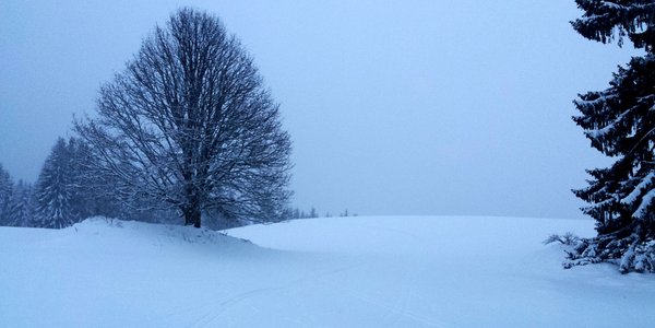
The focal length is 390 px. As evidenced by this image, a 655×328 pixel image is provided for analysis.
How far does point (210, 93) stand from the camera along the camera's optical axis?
15672mm

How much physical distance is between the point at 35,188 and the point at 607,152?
47121 mm

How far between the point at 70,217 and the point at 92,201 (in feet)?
71.5

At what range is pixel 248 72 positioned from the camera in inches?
652

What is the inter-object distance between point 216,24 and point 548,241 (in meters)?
16.0

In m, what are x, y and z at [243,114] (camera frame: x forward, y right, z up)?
(15.67, -3.39, 2.02)

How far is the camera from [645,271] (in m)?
10.7

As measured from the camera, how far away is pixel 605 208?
10.5 meters

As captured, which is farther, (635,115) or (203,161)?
(203,161)

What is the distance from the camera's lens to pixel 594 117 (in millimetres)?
10414

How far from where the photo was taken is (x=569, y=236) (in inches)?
574

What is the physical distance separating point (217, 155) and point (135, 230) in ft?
13.3

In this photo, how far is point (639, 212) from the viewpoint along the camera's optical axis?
9.03 metres

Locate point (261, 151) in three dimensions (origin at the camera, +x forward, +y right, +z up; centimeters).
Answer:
(1580, -270, 51)

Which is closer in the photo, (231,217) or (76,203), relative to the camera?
(231,217)

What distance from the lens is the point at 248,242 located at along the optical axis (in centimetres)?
1756

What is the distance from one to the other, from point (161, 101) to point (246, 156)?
13.1 ft

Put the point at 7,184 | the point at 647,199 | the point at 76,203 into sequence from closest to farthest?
the point at 647,199 < the point at 76,203 < the point at 7,184

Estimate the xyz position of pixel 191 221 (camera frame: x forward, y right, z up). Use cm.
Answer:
(1612, -568, -239)

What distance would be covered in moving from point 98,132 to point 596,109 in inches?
648

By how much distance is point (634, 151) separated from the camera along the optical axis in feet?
33.4

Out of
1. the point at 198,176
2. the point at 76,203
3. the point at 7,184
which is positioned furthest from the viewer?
the point at 7,184
